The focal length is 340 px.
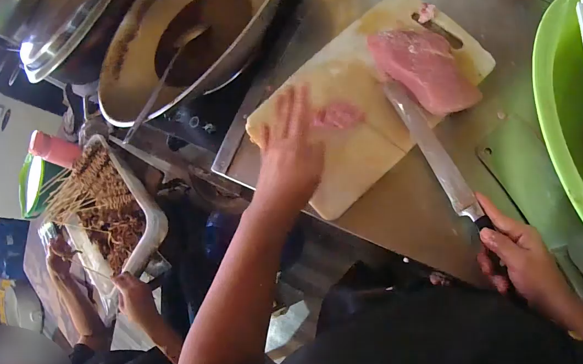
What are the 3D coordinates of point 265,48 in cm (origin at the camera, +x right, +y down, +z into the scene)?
(-5.6, -25.0, 60.1)

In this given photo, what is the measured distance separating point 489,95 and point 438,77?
9.1 centimetres

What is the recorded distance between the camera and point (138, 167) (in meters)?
0.792

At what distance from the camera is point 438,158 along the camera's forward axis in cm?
36.4

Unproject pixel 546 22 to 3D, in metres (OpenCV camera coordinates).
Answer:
(0.261, -0.184, 0.256)

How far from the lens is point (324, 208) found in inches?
16.93

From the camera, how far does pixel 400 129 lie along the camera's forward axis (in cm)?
41.1

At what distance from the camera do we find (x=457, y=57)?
396mm

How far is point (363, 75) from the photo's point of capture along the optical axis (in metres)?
0.440

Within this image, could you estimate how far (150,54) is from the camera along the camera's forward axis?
0.650 metres

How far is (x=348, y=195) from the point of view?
421 millimetres

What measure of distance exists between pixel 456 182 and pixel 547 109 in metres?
0.135

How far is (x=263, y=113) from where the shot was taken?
0.452m

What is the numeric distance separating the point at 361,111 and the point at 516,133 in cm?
22.1

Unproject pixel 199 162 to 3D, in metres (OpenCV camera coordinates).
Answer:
(-0.199, -0.045, 0.714)
